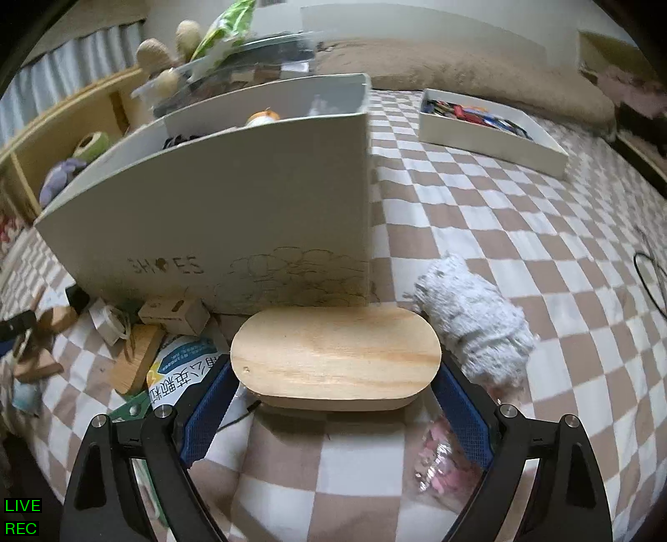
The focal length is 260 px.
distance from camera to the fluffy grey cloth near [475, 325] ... 10.3cm
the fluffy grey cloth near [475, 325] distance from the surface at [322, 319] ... 7.0cm
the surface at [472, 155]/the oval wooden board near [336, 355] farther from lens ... the surface at [472, 155]
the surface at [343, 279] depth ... 12.5cm
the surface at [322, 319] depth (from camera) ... 11.3cm
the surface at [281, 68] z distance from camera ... 31.6cm
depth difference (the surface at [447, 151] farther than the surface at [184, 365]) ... 19.1cm
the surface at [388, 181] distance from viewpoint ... 25.7cm
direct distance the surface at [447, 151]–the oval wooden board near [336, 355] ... 36.0cm
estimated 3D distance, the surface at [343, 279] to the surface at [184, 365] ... 10.8cm
